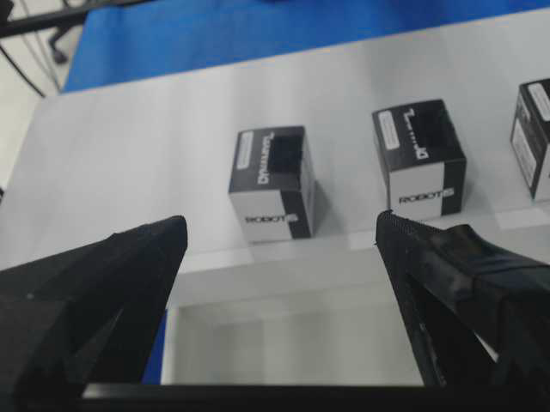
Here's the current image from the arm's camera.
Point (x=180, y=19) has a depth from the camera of 76.0 centimetres.
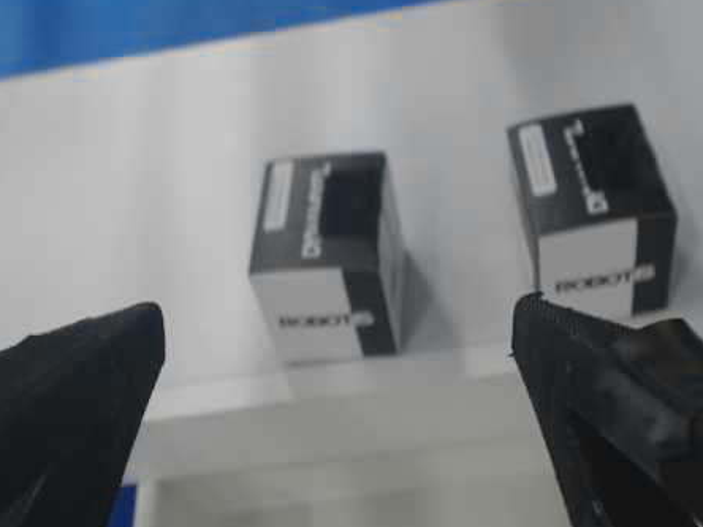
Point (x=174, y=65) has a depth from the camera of 54.4 centimetres.
